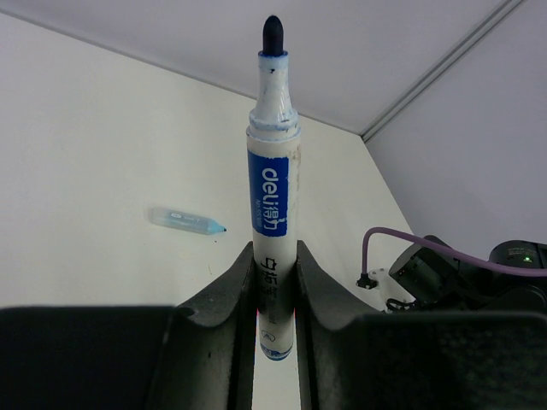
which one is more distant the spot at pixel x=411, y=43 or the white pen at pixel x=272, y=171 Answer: Looks like the spot at pixel x=411, y=43.
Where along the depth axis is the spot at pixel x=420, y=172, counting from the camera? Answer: Maybe 90.0 centimeters.
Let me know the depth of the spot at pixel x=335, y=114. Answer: It's roughly 91.7 centimeters from the lens.
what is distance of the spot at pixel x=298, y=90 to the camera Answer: The depth is 80.3 centimeters.
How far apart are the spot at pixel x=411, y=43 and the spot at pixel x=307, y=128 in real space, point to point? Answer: Close to 31.3 centimeters.
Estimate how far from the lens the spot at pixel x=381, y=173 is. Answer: Depth: 99.1 centimeters.
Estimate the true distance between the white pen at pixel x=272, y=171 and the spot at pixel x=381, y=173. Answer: About 95.2 centimeters.
